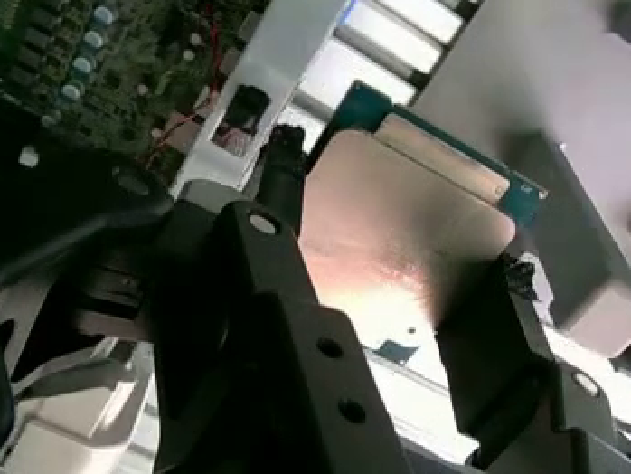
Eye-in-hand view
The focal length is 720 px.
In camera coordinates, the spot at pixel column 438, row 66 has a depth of thirty-six centimetres.
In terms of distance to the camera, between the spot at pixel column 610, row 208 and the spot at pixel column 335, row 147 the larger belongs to the spot at pixel column 610, row 208.
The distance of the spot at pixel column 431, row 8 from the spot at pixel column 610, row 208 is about fifteen centimetres.
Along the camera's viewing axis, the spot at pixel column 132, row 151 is thirty-seven centimetres out.
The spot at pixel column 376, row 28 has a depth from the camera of thirty-five centimetres.
